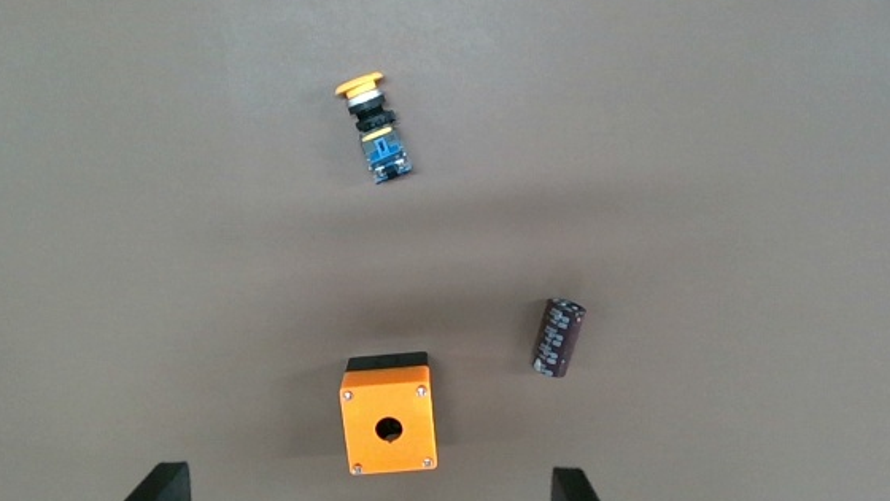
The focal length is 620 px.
- If a crop box centered on the dark cylinder @ (558, 336) were slid until it was centered on the orange-yellow-capped button @ (377, 129), would it slide left or right?
- left
- Numbering the items starting from the image's right edge, which gets number 1, the dark cylinder @ (558, 336) or the orange-yellow-capped button @ (377, 129)?
- the dark cylinder
- If this photo were flipped upside down, would the dark cylinder @ (558, 336) appear below the orange-yellow-capped button @ (377, 129)?
- no
- If this photo were rotated 180 degrees, which would then sit nearer the bottom edge, the orange-yellow-capped button @ (377, 129) or the dark cylinder @ (558, 336)?
- the orange-yellow-capped button
